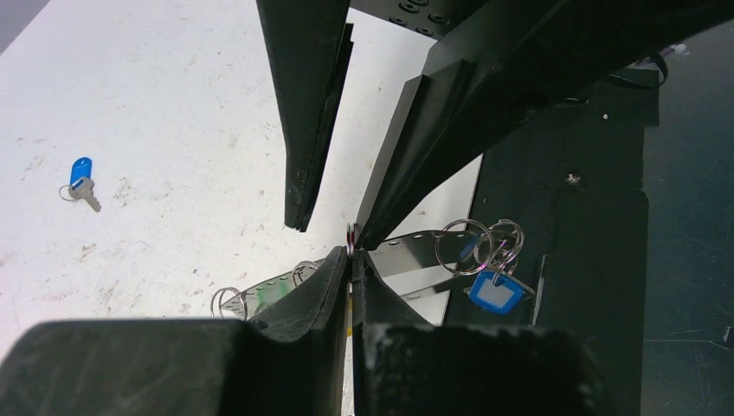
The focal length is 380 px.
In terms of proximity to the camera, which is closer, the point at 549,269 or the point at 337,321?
the point at 337,321

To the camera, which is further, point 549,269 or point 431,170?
point 549,269

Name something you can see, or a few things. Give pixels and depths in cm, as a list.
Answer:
- black plate [563, 225]: 29.9 cm

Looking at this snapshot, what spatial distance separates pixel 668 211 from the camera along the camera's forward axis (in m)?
0.29

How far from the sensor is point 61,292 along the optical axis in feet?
1.16

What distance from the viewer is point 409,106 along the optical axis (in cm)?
11.5

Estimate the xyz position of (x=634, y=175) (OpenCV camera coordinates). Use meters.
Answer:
(0.223, -0.031, 0.306)

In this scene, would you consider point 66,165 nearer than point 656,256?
No

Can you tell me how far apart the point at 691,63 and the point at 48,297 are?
2.108ft

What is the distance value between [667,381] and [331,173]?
298mm

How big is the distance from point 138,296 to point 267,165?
16.8 cm

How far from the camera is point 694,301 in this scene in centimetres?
26.1

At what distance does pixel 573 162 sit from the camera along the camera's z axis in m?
0.32

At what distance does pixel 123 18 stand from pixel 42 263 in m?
0.37

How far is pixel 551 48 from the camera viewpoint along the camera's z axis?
68mm

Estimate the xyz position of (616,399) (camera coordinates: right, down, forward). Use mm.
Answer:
(166, 123, 244)

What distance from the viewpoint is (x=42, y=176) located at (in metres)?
0.42

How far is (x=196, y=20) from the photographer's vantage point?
0.50m
